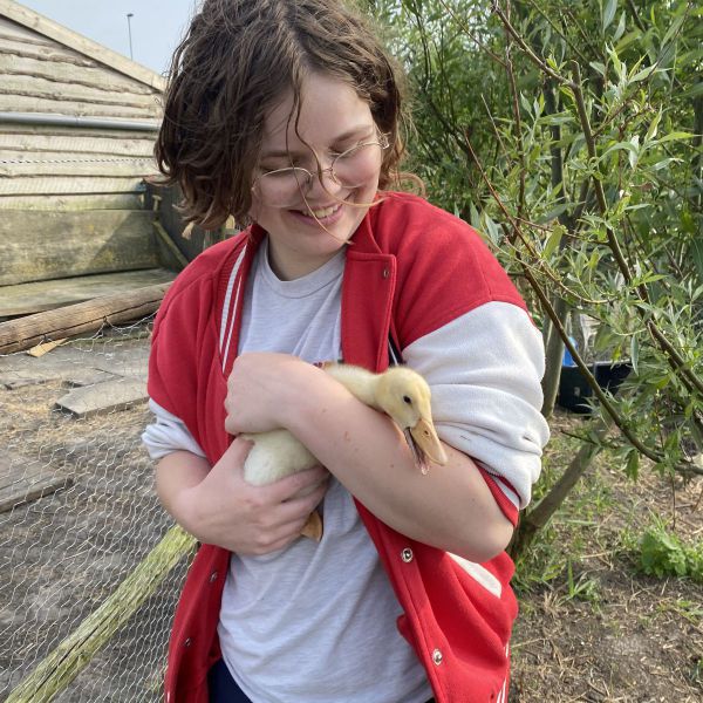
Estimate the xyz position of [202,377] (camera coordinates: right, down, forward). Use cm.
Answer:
(-28, 5, 129)

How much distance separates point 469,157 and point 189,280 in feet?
4.50

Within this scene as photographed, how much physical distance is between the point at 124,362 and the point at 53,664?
3.87m

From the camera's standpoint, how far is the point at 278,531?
1.11 m

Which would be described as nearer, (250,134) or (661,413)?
(250,134)

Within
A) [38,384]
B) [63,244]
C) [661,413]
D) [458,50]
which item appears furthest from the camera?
[63,244]

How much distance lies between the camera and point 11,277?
7262 mm

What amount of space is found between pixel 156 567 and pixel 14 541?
1.42 metres

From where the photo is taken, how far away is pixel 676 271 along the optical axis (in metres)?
2.05

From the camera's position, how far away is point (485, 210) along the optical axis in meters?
1.74

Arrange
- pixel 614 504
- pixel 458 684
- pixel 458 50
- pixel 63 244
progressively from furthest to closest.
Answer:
1. pixel 63 244
2. pixel 614 504
3. pixel 458 50
4. pixel 458 684

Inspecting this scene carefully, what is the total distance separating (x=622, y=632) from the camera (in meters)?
2.80

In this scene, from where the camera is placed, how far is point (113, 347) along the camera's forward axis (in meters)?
5.87

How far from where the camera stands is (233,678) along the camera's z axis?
1.27m

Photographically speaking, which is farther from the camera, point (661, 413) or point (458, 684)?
point (661, 413)

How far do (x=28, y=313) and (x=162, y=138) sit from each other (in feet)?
19.6

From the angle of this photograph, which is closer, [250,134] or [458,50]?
[250,134]

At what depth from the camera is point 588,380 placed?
197 cm

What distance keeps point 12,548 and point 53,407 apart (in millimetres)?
1666

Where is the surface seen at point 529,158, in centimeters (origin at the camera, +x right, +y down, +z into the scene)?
(37, -40, 145)

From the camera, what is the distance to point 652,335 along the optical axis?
1571mm

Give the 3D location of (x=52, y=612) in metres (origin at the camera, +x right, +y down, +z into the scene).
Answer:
(-1.24, 1.08, 2.89)

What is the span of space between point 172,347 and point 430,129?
162 centimetres
